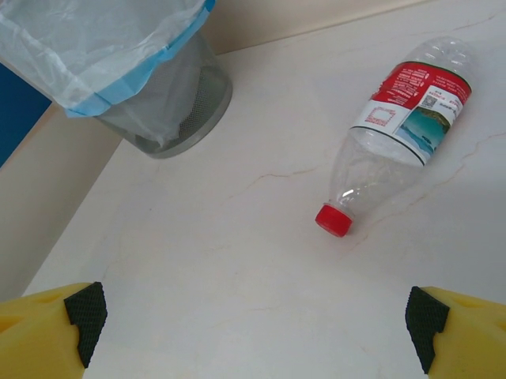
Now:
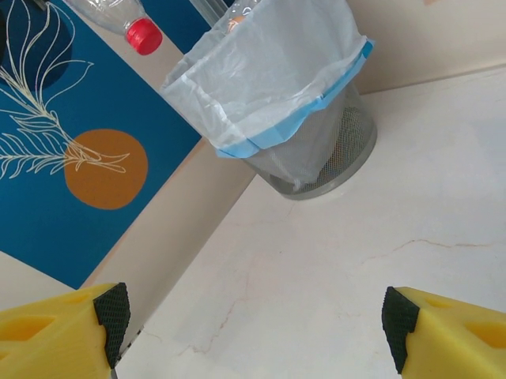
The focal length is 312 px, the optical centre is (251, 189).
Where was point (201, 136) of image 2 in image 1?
[49, 100]
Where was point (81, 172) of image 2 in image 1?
out of view
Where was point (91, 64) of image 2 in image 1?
out of view
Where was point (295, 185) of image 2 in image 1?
[159, 143]
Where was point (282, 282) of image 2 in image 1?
[153, 236]
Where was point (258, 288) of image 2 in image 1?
[131, 247]
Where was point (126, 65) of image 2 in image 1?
out of view
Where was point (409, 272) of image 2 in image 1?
[259, 203]
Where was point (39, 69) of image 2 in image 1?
out of view
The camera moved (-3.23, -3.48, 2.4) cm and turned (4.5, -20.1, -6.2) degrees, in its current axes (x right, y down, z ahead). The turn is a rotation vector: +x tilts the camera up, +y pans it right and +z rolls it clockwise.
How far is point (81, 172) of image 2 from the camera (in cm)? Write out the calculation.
Same point in image 1: out of view, so can't triangulate
Depth by eye ≈ 59.1 cm
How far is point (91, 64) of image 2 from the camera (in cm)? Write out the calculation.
Same point in image 1: out of view, so can't triangulate
Depth by eye ≈ 58.5 cm
